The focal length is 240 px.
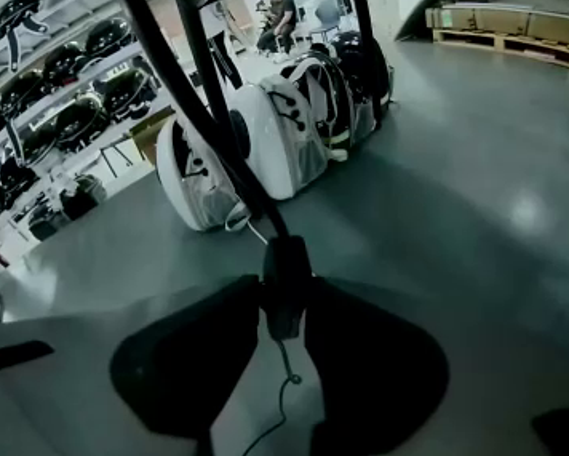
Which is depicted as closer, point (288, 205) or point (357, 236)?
point (357, 236)

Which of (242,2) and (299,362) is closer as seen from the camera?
(299,362)

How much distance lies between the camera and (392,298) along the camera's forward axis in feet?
1.88

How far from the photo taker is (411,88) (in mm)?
1115

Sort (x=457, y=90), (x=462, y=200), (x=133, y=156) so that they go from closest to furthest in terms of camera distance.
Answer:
1. (x=462, y=200)
2. (x=457, y=90)
3. (x=133, y=156)

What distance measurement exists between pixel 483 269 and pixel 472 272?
0.102 feet

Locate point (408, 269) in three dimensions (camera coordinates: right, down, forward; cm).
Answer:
(31.3, 11.6, 59.8)

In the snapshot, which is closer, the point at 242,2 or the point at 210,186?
the point at 210,186

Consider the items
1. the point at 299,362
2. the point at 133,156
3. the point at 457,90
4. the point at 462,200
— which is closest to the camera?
the point at 299,362

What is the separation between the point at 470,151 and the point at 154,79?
1.87 metres

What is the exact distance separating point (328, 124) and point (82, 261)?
1350 millimetres

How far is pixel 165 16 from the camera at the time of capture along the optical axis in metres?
3.99

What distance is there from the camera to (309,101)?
2.328 ft

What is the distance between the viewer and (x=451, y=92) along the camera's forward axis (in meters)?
0.98

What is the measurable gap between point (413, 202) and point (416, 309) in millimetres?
331

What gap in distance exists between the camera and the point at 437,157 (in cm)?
77.3

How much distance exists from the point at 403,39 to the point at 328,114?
1902mm

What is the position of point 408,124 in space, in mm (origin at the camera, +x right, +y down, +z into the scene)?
(559, -436, 937)

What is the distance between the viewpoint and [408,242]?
0.64m

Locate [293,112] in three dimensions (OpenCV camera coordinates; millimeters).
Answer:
(29, -359, 699)

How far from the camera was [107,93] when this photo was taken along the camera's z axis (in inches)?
46.61

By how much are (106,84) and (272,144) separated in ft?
4.60

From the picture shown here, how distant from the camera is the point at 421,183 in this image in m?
0.74
